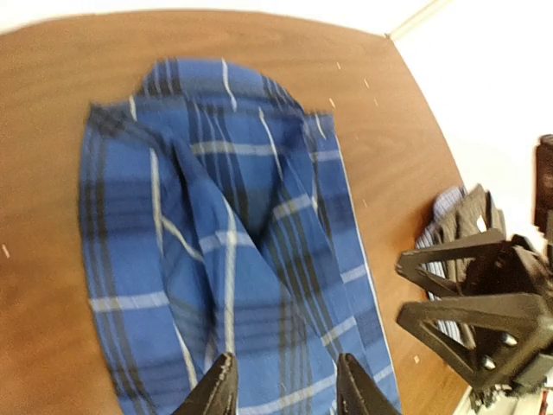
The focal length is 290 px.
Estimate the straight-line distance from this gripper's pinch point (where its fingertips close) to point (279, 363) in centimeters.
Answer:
12.1

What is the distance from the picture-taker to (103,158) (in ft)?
0.583

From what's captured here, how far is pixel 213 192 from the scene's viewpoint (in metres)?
0.198

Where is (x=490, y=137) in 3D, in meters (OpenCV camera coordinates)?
(0.454, -0.172, 0.514)

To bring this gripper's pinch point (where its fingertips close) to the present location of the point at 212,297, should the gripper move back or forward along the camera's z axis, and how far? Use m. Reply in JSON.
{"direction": "forward", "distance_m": 0.096}

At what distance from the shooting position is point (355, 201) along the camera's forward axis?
32.9cm

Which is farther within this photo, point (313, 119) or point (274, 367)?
point (313, 119)

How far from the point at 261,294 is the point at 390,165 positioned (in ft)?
0.927

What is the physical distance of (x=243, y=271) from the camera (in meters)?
0.193

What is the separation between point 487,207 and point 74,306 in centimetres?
57.0

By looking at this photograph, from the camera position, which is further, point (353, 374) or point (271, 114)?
point (271, 114)

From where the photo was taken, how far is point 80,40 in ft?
0.630

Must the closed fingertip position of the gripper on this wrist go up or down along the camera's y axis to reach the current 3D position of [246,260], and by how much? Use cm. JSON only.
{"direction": "up", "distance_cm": 2.3}

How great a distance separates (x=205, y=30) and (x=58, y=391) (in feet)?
1.188

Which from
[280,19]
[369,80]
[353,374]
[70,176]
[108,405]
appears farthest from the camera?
[369,80]

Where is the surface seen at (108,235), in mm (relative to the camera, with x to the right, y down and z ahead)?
(-118, 13, 171)

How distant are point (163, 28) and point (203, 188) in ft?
0.641

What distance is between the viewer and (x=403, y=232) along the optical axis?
1.210ft

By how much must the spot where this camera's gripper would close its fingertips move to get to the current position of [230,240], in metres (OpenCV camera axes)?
(-0.037, -0.037, 0.098)

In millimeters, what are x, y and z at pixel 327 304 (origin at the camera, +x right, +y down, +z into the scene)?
(39, 80, 252)

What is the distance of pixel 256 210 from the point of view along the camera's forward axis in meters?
0.233

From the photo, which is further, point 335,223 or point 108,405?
point 335,223

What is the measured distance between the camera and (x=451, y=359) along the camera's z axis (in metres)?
0.131

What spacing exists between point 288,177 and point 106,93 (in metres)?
0.174

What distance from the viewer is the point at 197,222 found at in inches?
7.62

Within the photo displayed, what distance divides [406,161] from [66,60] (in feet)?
1.485

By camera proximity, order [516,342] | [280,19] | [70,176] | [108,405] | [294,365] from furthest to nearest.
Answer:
[280,19] → [294,365] → [70,176] → [108,405] → [516,342]
